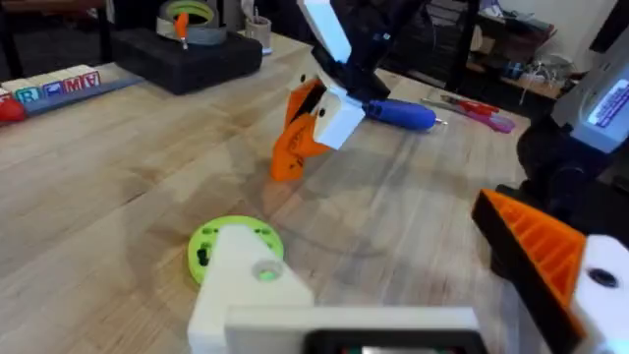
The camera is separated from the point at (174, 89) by 59 centimeters.
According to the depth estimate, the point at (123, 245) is 34 centimeters from the camera.
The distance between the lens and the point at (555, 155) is 38 centimeters.
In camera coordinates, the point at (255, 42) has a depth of 72 centimeters.
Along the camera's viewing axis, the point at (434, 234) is 44 centimeters out.
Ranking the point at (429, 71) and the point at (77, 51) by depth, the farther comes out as the point at (77, 51).
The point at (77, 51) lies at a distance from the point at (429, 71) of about 258 centimeters.
